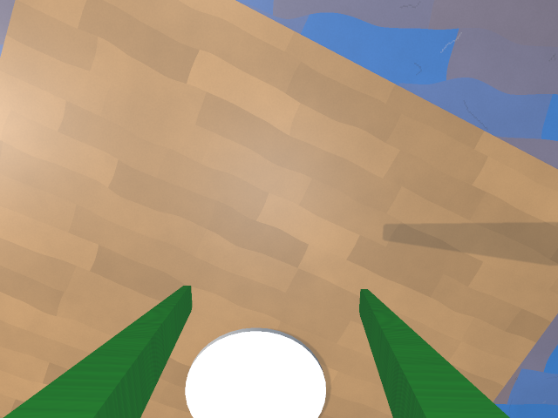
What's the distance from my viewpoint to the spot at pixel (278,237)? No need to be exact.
22 cm.

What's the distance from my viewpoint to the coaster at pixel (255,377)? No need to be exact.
24 cm.

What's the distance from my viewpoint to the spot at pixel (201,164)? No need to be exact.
21 cm.

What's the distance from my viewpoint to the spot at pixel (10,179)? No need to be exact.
21 cm.

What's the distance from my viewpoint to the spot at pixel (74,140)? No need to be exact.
20 cm.

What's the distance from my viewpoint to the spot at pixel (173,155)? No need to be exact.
20 cm.

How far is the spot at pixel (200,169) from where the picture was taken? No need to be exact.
21 cm.

